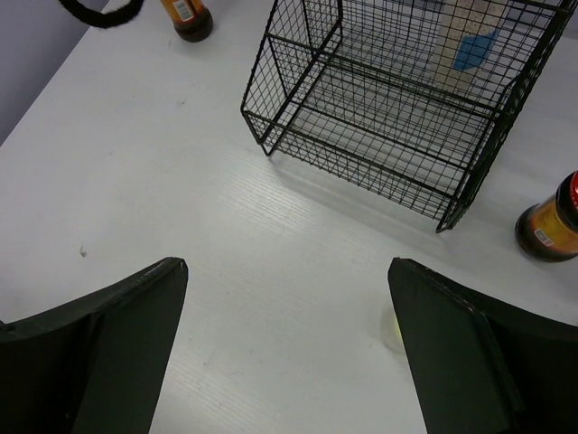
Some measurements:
* **the spot at pixel [109, 389] distance to camera:** 3.5 inches
* **the spot at pixel [60, 93] observed depth:** 25.0 inches
* **the spot at pixel [60, 310] depth:** 3.5 inches
* **the spot at pixel [439, 413]/the spot at pixel [252, 257] farther from lens:** the spot at pixel [252, 257]
